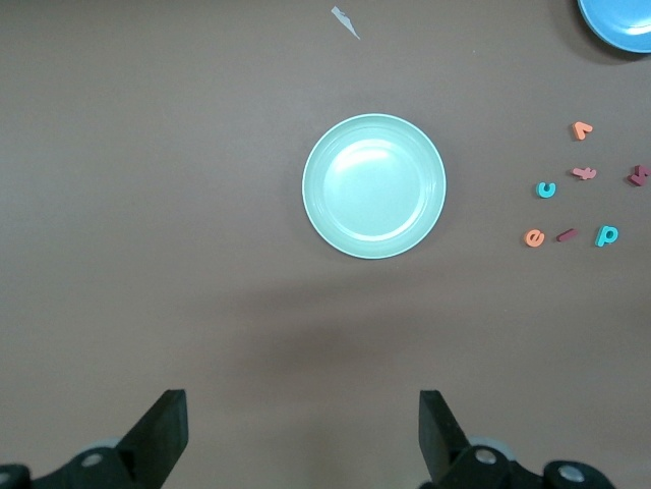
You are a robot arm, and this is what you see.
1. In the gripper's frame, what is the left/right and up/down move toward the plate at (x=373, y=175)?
Shift 7.3 centimetres right and 13.1 centimetres up.
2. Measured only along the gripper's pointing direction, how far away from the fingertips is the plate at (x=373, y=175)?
40.8 centimetres along the approach axis.
